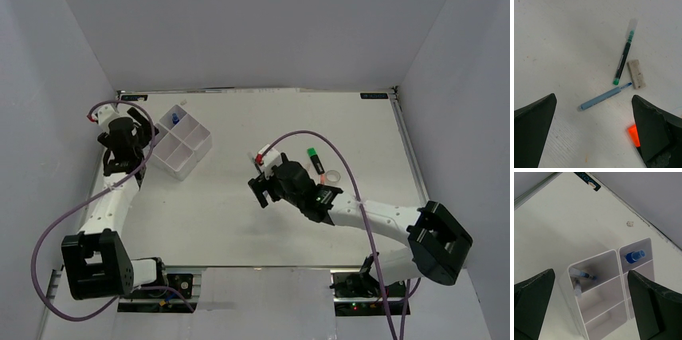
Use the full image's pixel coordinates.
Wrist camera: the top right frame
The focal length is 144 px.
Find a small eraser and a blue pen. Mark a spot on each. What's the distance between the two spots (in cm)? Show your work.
Small eraser: at (636, 74), depth ≈ 26.5 cm
Blue pen: at (601, 99), depth ≈ 25.6 cm
Difference across the image ≈ 7.9 cm
Depth difference = 26.5 - 25.6 = 0.9 cm
Total distance = √(difference across the image² + depth difference²) = √(7.9² + 0.9²) = 8.0 cm
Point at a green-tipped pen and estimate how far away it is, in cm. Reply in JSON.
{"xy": [623, 60], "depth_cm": 27.2}
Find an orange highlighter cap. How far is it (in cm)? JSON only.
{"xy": [633, 135], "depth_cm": 24.5}
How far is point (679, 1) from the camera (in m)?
0.312
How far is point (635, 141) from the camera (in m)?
0.244
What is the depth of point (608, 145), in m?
0.251
